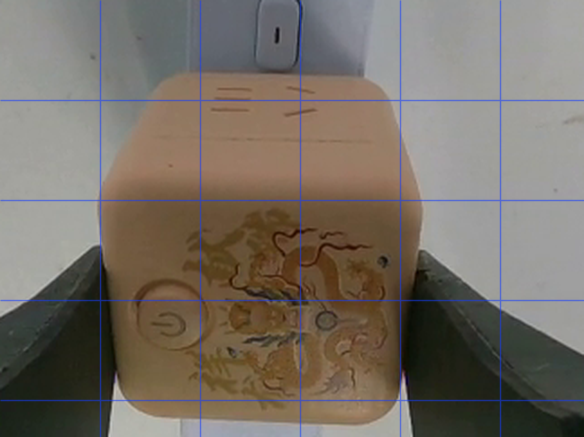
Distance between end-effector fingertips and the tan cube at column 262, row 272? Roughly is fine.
Measured at the fingertips, my distance to the tan cube at column 262, row 272 is 29 mm.
